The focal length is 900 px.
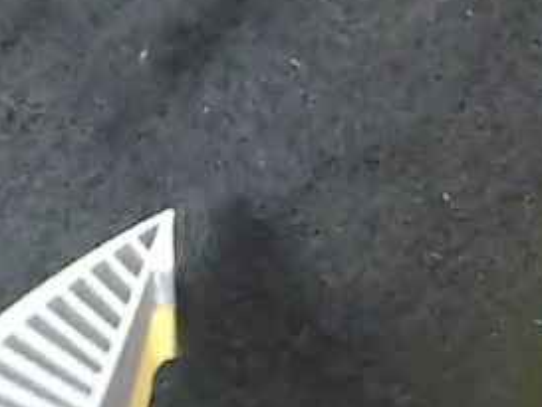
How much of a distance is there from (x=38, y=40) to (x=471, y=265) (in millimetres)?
68

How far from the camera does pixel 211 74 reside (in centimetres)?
12.6

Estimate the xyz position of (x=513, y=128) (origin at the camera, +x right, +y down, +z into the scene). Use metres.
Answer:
(0.033, -0.011, 0.126)

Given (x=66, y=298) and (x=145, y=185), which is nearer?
(x=66, y=298)

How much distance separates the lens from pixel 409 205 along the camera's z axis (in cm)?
12.7

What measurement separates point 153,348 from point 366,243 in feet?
0.112

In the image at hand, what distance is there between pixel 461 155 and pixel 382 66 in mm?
17

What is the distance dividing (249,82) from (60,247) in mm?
36

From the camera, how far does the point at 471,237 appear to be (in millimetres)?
127

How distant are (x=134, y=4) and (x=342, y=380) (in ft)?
0.197

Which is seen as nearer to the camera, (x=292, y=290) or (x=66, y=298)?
(x=66, y=298)

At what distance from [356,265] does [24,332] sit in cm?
4.8

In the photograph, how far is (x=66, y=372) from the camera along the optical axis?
0.097m

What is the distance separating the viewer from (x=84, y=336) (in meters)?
0.104

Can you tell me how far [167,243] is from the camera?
0.119m

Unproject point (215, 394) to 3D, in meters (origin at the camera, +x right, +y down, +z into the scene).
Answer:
(-0.008, 0.027, 0.130)

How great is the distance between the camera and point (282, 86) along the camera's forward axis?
0.414 feet

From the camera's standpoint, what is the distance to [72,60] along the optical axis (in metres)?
0.126

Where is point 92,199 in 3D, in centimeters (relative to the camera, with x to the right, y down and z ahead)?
(-2.5, -0.1, 12.8)

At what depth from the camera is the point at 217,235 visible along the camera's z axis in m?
0.128
